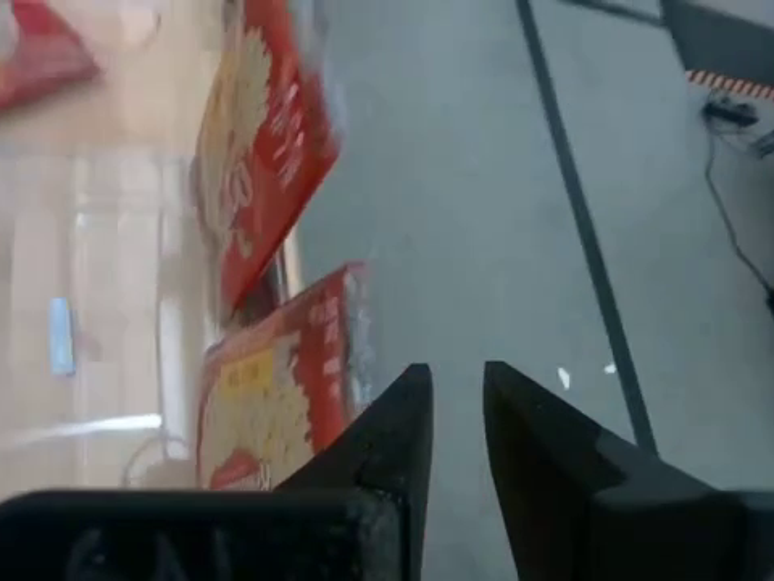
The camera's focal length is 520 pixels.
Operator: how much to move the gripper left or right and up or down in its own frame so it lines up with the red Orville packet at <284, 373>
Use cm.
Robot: left by 4.8 centimeters; down by 2.5 centimeters
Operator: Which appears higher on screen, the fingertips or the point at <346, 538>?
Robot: the fingertips
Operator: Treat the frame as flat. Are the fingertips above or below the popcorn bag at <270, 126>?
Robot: below
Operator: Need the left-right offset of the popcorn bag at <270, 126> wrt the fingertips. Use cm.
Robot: left by 5.6 centimeters
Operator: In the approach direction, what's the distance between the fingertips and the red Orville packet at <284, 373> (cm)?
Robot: 4.7 centimeters
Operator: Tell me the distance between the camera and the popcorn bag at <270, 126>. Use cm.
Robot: 17.7 centimeters
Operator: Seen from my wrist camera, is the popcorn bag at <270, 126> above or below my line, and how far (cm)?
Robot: up by 4.7 centimeters
